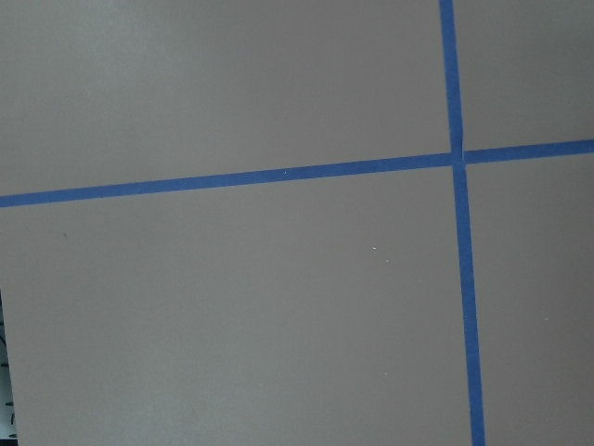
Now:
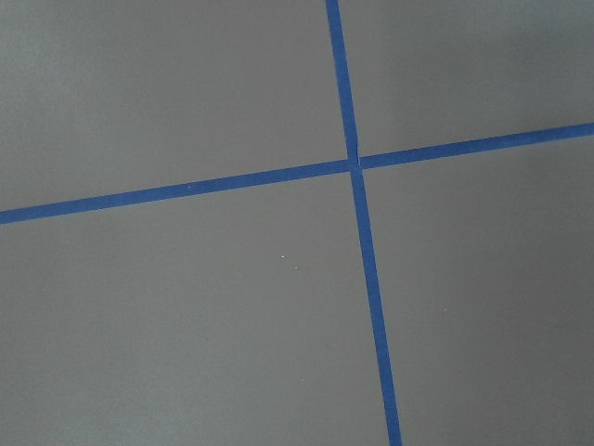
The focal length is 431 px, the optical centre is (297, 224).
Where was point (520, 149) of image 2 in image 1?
out of view
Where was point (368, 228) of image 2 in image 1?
[468, 225]
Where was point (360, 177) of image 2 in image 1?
[463, 172]
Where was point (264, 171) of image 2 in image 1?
[362, 161]
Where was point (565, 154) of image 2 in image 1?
out of view
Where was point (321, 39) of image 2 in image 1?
[432, 26]
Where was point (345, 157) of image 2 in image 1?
[448, 150]
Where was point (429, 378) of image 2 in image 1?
[521, 388]
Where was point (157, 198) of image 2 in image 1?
[253, 182]
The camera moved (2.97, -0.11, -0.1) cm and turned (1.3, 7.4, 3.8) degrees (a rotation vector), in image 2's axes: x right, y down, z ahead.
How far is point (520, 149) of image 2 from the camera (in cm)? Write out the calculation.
In image 1: out of view, so can't triangulate
Estimated depth ≈ 34.1 cm
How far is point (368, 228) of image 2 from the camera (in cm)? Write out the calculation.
In image 1: (468, 225)
Lens distortion: small
Without the rotation = (468, 225) rotated by (-1.3, -7.4, -3.8) degrees = (406, 225)
Parallax in x = 406 - 368 = 38 px
Pixels from centre = 406 - 297 = 109 px
Depth = (focal length × move right - pixels from centre × move ahead) / parallax = (431 × 2.97 - 109 × (-0.1)) / 38 = (1280.07 - (-10.9)) / 38 = 1290.97 / 38 = 34.0 cm
